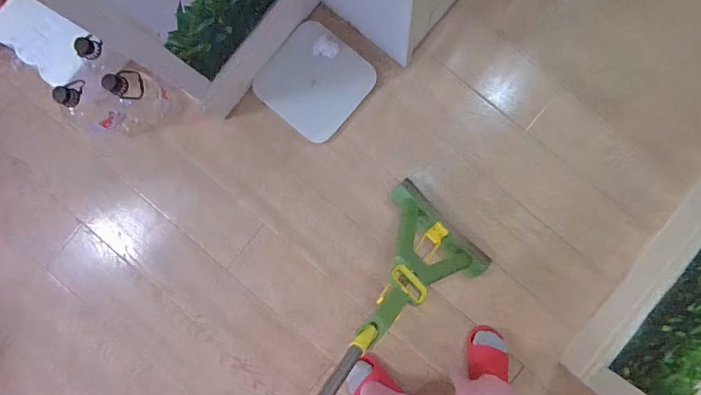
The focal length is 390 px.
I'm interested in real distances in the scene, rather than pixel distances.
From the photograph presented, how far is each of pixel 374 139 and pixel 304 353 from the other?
62.3 centimetres

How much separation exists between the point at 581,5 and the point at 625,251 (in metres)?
0.677

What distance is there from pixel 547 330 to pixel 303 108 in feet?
3.005

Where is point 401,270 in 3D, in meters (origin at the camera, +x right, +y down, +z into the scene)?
(0.106, 0.150, 0.800)

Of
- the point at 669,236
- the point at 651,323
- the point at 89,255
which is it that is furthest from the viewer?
the point at 89,255

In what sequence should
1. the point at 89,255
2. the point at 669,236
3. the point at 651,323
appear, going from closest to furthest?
the point at 651,323
the point at 669,236
the point at 89,255

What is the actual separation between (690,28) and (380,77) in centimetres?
86.6

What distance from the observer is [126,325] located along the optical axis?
113.5 centimetres

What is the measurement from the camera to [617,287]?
3.242 ft

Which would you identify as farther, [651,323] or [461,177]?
[461,177]

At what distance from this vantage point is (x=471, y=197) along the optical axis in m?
1.089

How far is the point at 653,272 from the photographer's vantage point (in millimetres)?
915

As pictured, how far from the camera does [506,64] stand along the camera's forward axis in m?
1.073

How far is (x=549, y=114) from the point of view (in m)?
1.055

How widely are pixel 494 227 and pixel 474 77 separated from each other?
425 millimetres

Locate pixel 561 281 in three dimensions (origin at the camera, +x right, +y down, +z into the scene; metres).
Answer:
(0.579, 0.231, 1.037)

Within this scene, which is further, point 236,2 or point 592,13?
point 592,13

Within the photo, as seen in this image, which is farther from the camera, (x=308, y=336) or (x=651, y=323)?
(x=308, y=336)

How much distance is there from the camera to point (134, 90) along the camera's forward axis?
969 mm

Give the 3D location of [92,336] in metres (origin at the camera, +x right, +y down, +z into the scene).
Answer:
(-0.719, 0.388, 1.157)

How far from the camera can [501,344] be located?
1013mm

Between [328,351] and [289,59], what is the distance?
31.60 inches

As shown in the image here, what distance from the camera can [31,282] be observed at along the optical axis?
1118 millimetres
